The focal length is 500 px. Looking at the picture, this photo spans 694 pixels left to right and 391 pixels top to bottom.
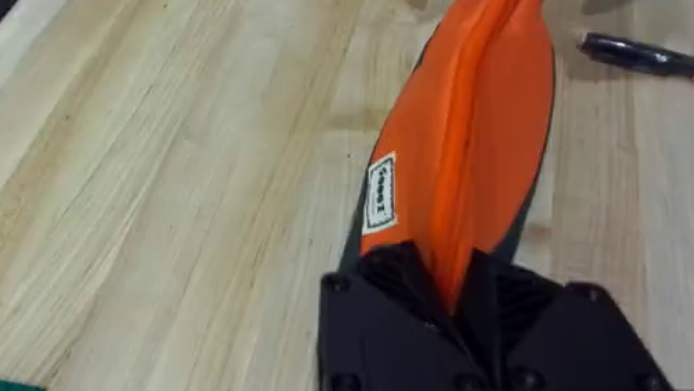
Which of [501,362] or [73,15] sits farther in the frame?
[73,15]

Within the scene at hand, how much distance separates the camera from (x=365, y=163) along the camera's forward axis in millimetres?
300

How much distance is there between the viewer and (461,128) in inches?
6.90

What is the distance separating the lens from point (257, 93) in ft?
1.08

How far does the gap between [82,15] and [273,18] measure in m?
0.15

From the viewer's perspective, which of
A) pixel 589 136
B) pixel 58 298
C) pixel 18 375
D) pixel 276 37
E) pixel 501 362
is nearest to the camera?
pixel 501 362

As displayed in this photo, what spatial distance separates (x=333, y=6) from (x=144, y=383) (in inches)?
11.22

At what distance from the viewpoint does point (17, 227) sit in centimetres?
27.7

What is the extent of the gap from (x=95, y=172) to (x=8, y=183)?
0.176ft

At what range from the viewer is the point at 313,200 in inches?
11.27

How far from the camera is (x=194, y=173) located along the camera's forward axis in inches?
11.70

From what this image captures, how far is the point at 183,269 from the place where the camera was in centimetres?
26.4

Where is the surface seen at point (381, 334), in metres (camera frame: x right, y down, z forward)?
(0.008, 0.032, 0.114)

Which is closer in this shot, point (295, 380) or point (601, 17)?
point (295, 380)

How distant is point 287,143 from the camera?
1.013ft

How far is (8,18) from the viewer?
373 mm

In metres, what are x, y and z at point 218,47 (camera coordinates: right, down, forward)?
(-0.091, -0.105, 0.354)

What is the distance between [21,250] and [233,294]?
0.420 ft

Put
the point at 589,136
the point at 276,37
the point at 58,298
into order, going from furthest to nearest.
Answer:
1. the point at 276,37
2. the point at 589,136
3. the point at 58,298

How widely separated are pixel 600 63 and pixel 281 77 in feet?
0.68

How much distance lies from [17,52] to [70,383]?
25.5 cm

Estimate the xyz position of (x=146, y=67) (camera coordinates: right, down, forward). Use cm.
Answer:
(-14.1, -8.9, 34.4)

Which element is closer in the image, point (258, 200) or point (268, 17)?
point (258, 200)
